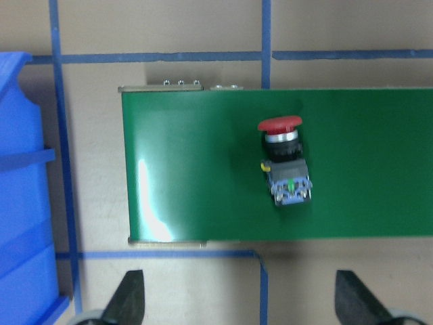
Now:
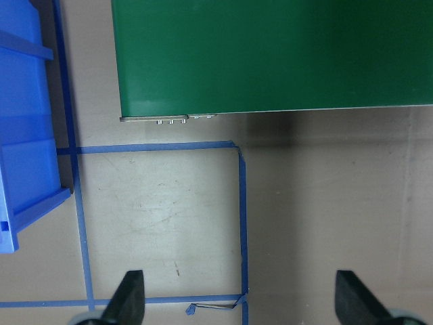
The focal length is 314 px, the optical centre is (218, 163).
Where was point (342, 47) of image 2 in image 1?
[387, 171]
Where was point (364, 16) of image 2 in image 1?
[414, 137]
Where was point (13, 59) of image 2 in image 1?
[9, 176]
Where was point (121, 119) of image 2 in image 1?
[129, 241]
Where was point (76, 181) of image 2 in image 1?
[76, 287]
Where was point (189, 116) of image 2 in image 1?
[208, 242]
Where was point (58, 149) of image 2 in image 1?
[57, 253]
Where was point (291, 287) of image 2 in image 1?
out of view
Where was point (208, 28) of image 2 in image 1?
[232, 146]
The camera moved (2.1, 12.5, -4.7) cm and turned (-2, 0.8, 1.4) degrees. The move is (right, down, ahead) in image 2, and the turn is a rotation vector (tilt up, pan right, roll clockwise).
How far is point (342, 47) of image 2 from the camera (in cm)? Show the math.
In image 1: (387, 171)
Lens distortion: small
Without the rotation = (387, 171) rotated by (2, -0.8, -1.4) degrees = (381, 156)
Disparity in y = 156 - 47 = 109 px
Pixels from centre = 156 - 163 = -7 px
Depth = (focal length * move down - pixels from centre * move ahead) / disparity = (314 * 12.5 - (-7) * (-4.7)) / 109 = (3925 - 32.9) / 109 = 3892.1 / 109 = 35.7 cm
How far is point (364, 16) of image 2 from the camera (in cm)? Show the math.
In image 1: (414, 137)
Lens distortion: small
Without the rotation = (414, 137) rotated by (2, -0.8, -1.4) degrees = (408, 121)
Disparity in y = 121 - 16 = 105 px
Pixels from centre = 121 - 163 = -42 px
Depth = (focal length * move down - pixels from centre * move ahead) / disparity = (314 * 12.5 - (-42) * (-4.7)) / 105 = (3925 - 197.4) / 105 = 3727.6 / 105 = 35.5 cm
